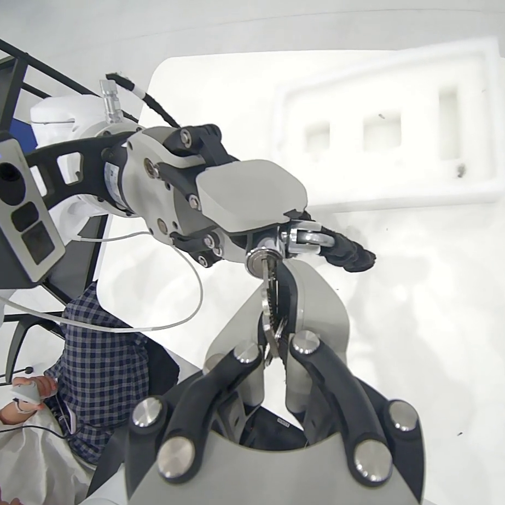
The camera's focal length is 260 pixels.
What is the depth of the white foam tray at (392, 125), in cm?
34.6
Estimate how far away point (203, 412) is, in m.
0.064
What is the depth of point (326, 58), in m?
0.406
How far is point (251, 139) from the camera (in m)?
0.464
